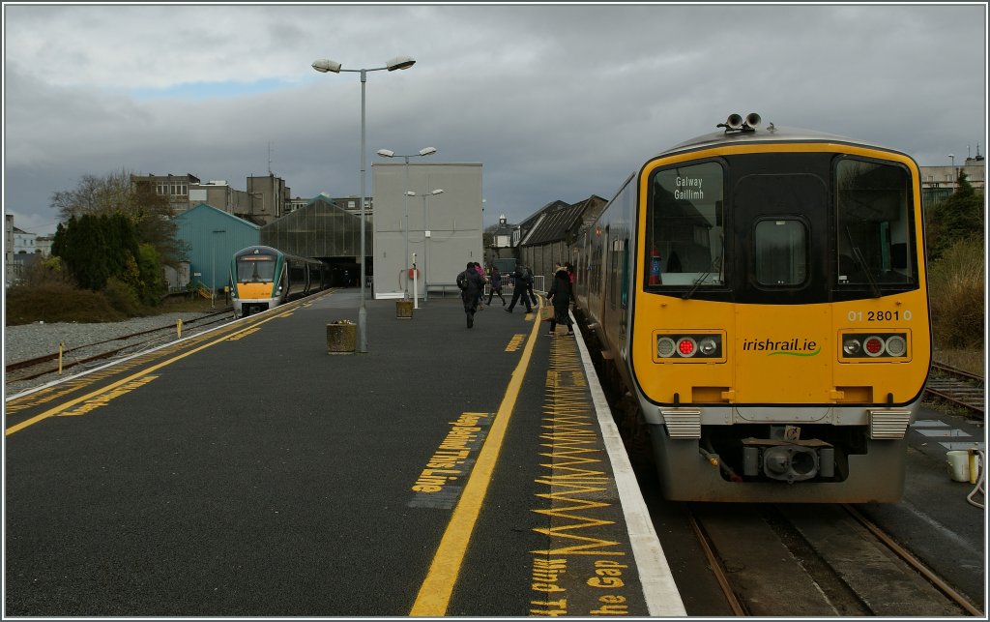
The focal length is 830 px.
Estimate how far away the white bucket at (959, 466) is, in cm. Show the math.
Opposite edges: (957, 450), (957, 482)
True span ≈ 33.5 cm
Span in the image = 482 − 450 = 32 px
Depth = focal length × true span ÷ span in the image = 830 × 33.5 ÷ 32 = 868.9 cm
